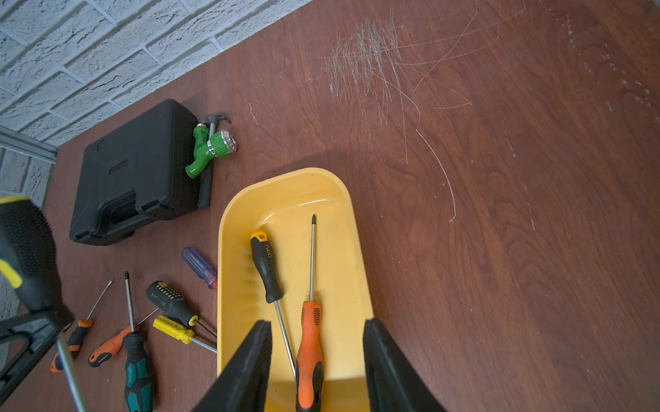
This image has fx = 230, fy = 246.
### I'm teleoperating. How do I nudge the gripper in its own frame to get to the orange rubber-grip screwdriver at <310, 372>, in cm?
It's 1.0 centimeters left, 17.1 centimeters down and 8.1 centimeters forward in the gripper's frame.

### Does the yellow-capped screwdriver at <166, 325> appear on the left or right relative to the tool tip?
That's left.

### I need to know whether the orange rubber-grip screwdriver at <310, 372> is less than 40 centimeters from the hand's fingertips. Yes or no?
yes

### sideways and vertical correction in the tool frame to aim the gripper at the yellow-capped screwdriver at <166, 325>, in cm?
Aligning the claw with the yellow-capped screwdriver at <166, 325> in gripper coordinates takes 22.0 centimeters left and 20.8 centimeters down.

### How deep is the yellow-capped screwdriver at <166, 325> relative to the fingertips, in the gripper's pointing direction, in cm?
15.9 centimeters forward.

